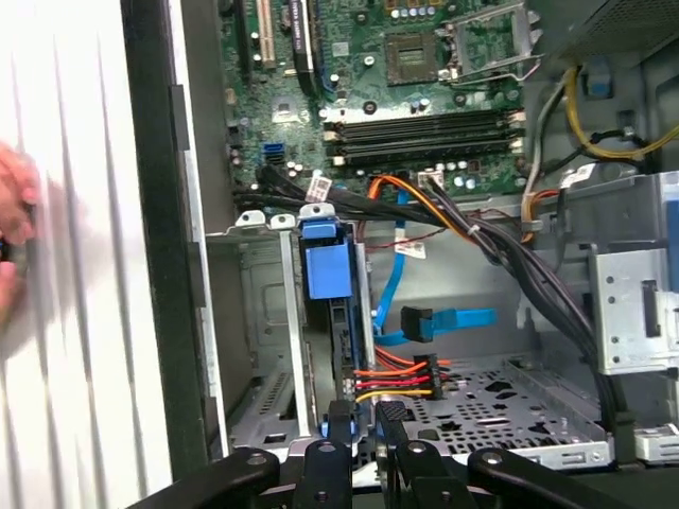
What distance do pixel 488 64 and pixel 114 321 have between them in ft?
1.28

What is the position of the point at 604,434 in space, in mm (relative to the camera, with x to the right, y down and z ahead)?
(139, 91, 216)

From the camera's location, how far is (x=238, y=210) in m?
0.35

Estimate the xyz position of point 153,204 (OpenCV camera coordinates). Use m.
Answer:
(-0.086, -0.026, 0.197)

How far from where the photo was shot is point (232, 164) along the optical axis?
34.5cm

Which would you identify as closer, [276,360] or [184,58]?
[184,58]

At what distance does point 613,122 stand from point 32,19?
517mm

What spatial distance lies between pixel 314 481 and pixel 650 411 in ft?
0.70

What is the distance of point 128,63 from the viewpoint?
0.20 meters

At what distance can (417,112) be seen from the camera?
0.35m

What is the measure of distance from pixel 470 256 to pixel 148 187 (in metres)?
0.27

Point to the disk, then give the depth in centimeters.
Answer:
(323, 278), 21.3 centimeters

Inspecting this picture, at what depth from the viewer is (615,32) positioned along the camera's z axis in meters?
0.28

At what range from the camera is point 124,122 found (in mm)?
374

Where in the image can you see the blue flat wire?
(446, 316)

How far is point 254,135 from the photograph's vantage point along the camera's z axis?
0.35 meters

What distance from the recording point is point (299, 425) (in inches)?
8.57

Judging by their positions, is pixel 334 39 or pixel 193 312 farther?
pixel 334 39

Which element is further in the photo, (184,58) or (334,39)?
(334,39)
